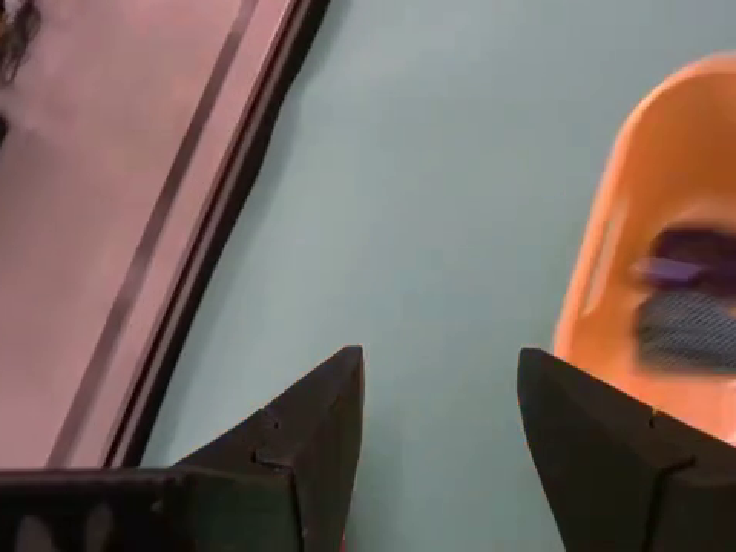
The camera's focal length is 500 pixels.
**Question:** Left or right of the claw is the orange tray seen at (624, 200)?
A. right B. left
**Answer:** A

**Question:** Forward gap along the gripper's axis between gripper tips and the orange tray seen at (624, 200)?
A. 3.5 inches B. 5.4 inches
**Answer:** A

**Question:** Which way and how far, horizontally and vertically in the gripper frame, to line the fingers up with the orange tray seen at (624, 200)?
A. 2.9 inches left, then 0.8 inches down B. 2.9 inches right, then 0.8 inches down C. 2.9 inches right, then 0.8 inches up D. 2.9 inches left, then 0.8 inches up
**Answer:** C

